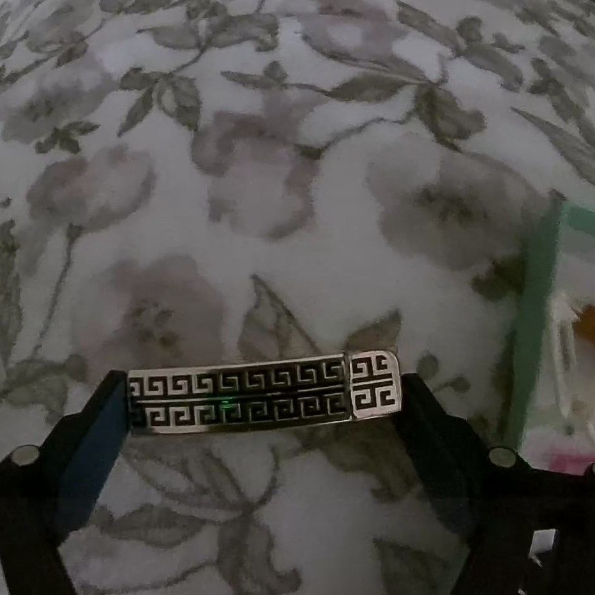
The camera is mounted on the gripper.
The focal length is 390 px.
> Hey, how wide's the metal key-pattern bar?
roughly 19 mm
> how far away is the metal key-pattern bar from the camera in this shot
roughly 105 mm
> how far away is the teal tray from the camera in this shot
roughly 100 mm
